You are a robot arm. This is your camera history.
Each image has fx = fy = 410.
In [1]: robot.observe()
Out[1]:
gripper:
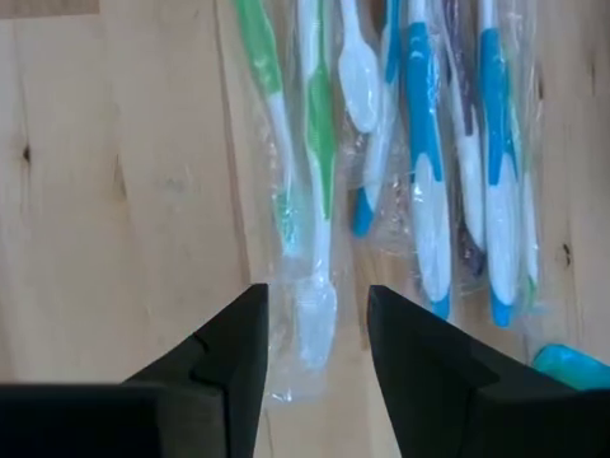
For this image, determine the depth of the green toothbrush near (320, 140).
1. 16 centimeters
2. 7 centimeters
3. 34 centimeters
1
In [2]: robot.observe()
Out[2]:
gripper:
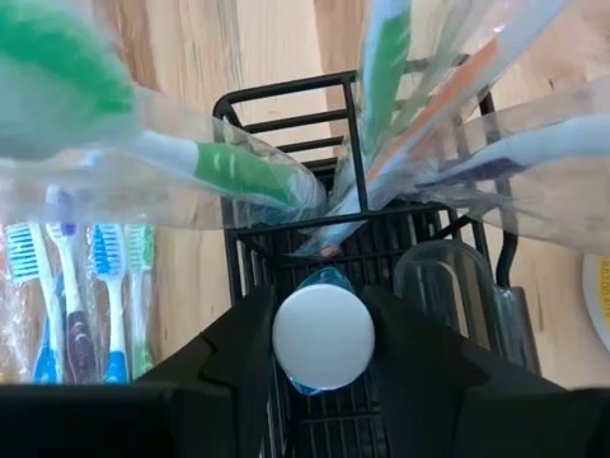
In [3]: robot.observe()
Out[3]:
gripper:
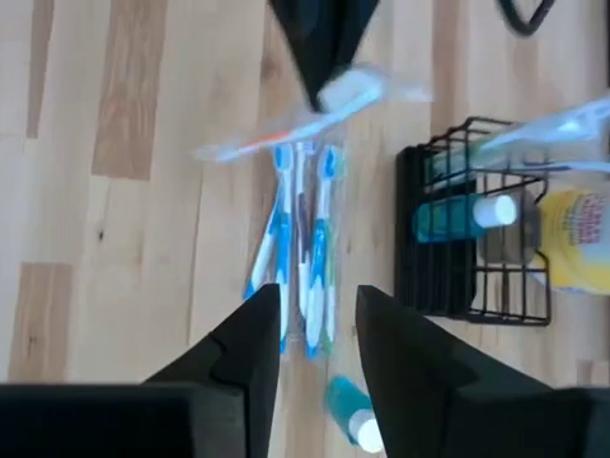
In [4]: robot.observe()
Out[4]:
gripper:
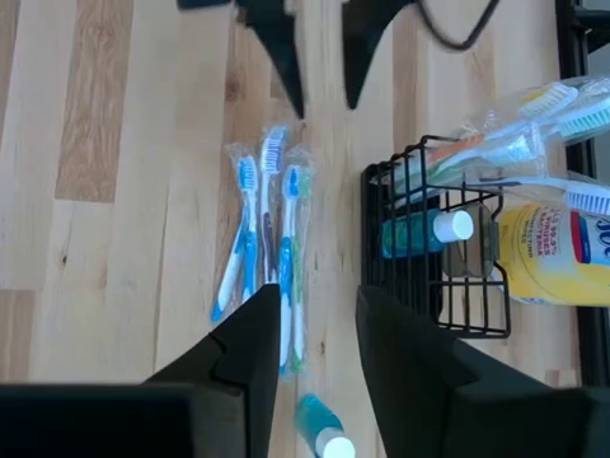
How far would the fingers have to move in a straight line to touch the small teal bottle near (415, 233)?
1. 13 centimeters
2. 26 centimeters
2
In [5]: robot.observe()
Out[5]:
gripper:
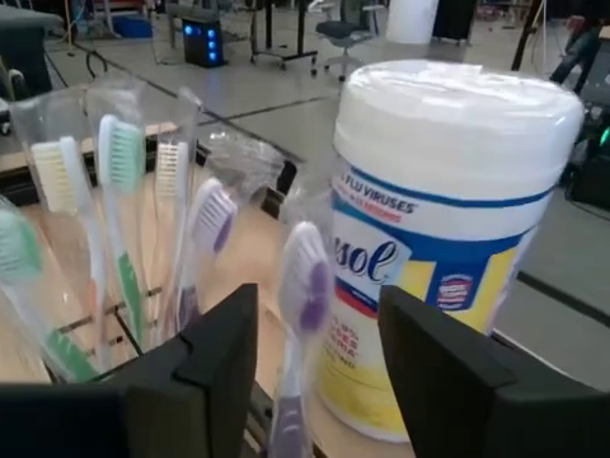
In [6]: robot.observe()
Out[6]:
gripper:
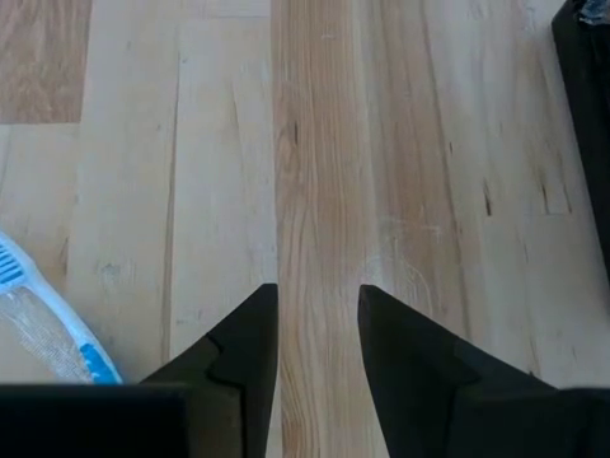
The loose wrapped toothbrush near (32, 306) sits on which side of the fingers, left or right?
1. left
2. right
1
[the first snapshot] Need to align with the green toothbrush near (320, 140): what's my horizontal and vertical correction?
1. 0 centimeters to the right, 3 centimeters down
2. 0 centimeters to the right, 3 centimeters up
2
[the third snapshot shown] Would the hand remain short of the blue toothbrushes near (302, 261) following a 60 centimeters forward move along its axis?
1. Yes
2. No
2
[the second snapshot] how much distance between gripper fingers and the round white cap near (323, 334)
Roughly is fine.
2 centimeters
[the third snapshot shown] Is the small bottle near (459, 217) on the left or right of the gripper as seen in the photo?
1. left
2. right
2
